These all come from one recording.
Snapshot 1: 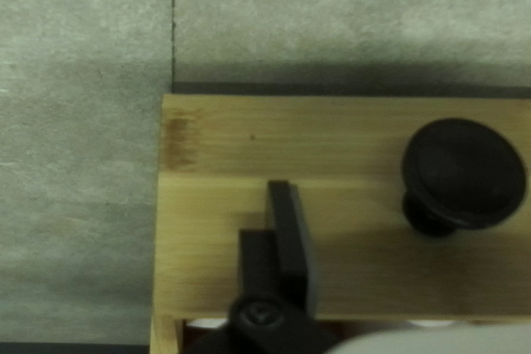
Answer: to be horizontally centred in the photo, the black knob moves left.
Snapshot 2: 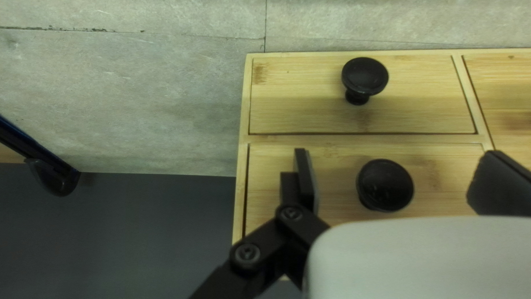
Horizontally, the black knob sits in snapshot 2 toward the right.
